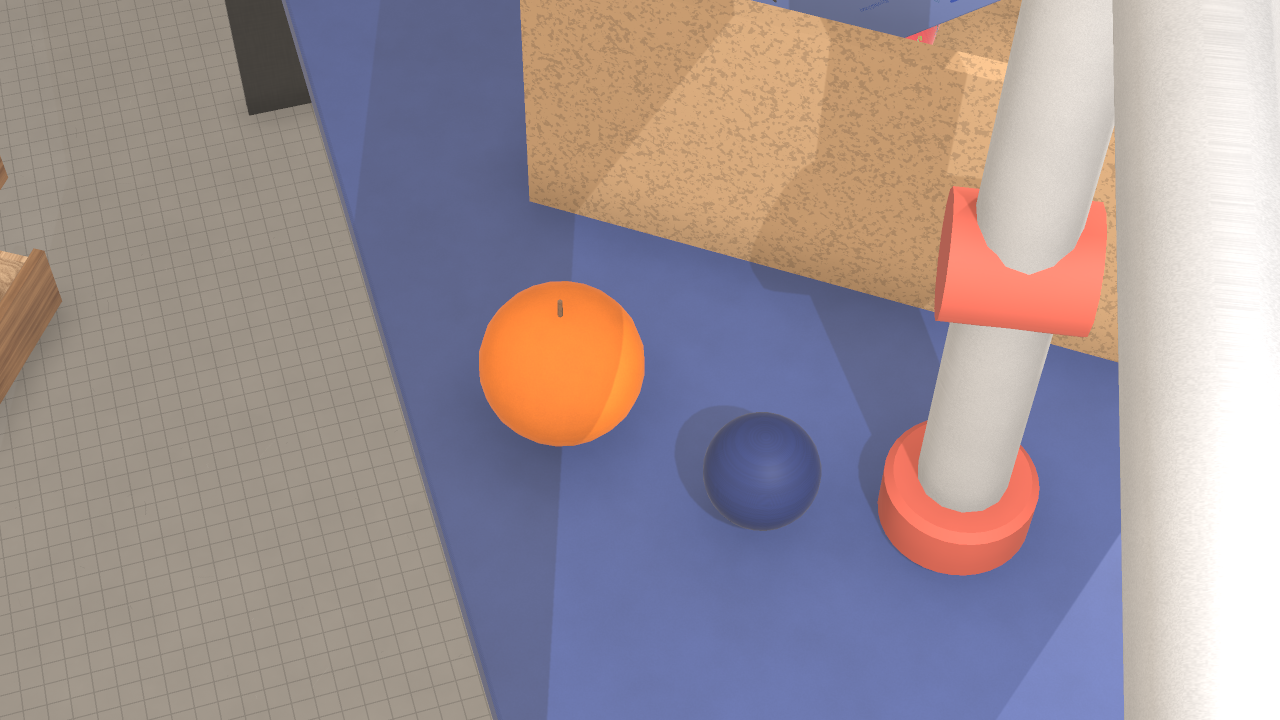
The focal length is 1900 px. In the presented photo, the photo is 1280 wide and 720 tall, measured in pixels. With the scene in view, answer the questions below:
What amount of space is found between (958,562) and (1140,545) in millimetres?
484

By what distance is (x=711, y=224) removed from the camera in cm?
101.4

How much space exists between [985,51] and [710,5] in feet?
0.932

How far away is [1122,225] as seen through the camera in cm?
45.9

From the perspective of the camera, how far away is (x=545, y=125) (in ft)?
3.279

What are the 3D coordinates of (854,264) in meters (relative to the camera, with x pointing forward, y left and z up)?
(0.999, -0.113, 0.050)

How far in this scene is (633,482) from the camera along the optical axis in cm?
93.7

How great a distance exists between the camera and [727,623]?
0.889 metres

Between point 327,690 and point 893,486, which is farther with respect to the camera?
point 327,690

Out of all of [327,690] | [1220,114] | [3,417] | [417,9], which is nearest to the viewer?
[1220,114]

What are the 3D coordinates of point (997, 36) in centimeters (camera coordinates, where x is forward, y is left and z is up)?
(113.4, -21.4, 19.3)

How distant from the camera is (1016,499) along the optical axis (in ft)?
2.926

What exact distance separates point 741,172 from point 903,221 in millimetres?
87

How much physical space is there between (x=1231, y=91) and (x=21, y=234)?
1797 mm

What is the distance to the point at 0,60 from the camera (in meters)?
2.222

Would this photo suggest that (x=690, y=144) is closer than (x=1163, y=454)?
No

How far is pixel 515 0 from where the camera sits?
45.37 inches
